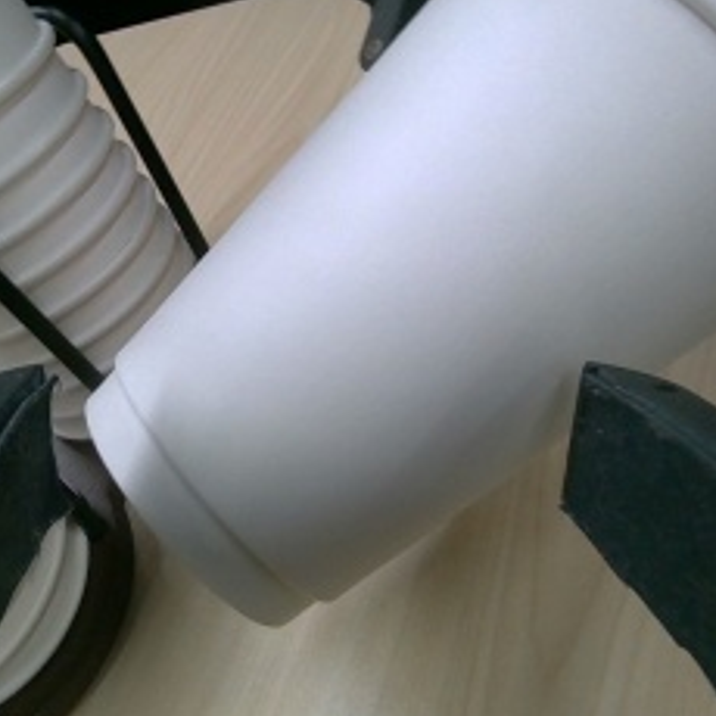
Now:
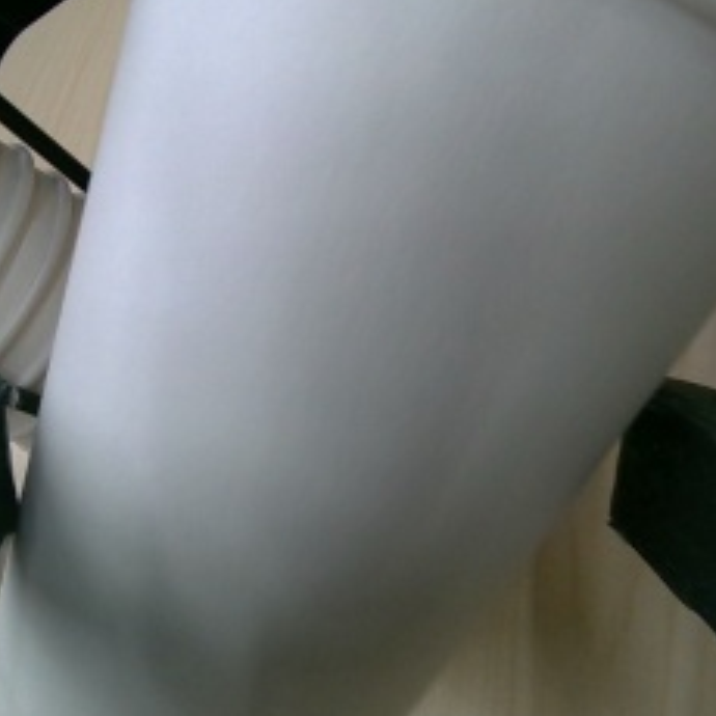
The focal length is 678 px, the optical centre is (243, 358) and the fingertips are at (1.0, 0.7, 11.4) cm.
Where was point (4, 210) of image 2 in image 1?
[110, 189]
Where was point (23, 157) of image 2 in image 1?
[128, 151]
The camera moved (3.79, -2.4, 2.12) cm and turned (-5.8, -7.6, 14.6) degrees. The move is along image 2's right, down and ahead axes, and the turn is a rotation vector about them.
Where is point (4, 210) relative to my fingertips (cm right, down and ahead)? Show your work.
Same point in image 1: (110, 189)
Lens distortion: small
Corrected for the turn = (110, 189) rotated by (5.8, 7.6, -14.6) degrees = (151, 148)
Shift in x = 151 - 4 = 147 px
Pixels from centre = 151 - 243 = -92 px
Depth = (focal length × move right - pixels from centre × move ahead) / shift = (678 × 3.79 - (-92) × 2.12) / 147 = (2569.62 - (-195.04)) / 147 = 2764.66 / 147 = 18.8 cm
Right of the camera = (x - centre x) × depth / focal length = (4 - 243) × 18.8 / 678 = -6.6 cm
Down from the camera = (y - centre y) × depth / focal length = (210 - 358) × 18.8 / 678 = -4.1 cm
From the fingertips = (right, down, depth) - fingertips = (-6.6, -4.1, 18.8) - (1.0, 0.7, 11.4) = (-7.6, -4.8, 7.4) cm
If I closed now, would that point be between the fingertips? no
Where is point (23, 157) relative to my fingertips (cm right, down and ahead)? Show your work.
Same point in image 1: (128, 151)
Lens distortion: small
Corrected for the turn = (128, 151) rotated by (5.8, 7.6, -14.6) degrees = (158, 104)
Shift in x = 158 - 23 = 135 px
Pixels from centre = 158 - 243 = -85 px
Depth = (focal length × move right - pixels from centre × move ahead) / shift = (678 × 3.79 - (-85) × 2.12) / 135 = (2569.62 - (-180.2)) / 135 = 2749.82 / 135 = 20.4 cm
Right of the camera = (x - centre x) × depth / focal length = (23 - 243) × 20.4 / 678 = -6.6 cm
Down from the camera = (y - centre y) × depth / focal length = (157 - 358) × 20.4 / 678 = -6.0 cm
From the fingertips = (right, down, depth) - fingertips = (-6.6, -6.0, 20.4) - (1.0, 0.7, 11.4) = (-7.6, -6.7, 9.0) cm
If I closed now, would that point be between the fingertips? no
